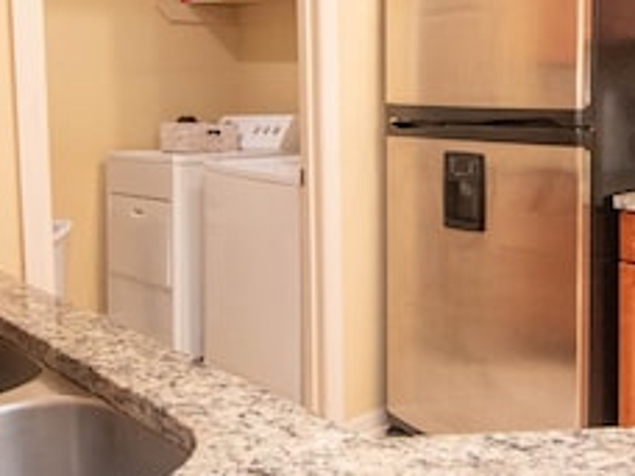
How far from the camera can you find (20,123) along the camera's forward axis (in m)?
2.17

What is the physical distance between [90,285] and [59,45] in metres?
1.00

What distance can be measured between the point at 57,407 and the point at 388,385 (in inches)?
76.8

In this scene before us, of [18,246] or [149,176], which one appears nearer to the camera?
[18,246]

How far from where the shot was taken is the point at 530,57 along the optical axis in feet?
7.37

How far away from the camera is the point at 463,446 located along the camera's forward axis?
2.22 feet

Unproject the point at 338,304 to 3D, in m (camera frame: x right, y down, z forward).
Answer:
(0.08, 0.21, 2.78)

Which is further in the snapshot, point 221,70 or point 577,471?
point 221,70

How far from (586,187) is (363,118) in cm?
87

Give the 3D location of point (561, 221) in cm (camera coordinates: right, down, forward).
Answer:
(68, -4, 224)

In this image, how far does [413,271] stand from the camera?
2705 mm

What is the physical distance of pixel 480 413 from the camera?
8.39 ft

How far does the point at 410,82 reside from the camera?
2.62m

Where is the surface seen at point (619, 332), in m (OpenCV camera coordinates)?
(0.87, 0.28, 2.31)

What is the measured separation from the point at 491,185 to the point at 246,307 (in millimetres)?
1089

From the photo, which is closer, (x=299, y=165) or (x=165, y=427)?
(x=165, y=427)

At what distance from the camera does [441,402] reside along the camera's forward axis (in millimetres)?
2674

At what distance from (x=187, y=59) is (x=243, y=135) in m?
0.59

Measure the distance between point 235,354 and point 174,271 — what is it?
42 centimetres

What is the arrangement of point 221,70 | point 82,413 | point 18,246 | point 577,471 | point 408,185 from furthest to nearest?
point 221,70 → point 408,185 → point 18,246 → point 82,413 → point 577,471

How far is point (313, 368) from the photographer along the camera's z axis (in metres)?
2.81

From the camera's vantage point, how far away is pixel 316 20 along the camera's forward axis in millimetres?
2643

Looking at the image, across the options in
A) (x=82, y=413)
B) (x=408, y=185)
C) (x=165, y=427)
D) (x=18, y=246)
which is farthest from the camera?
(x=408, y=185)
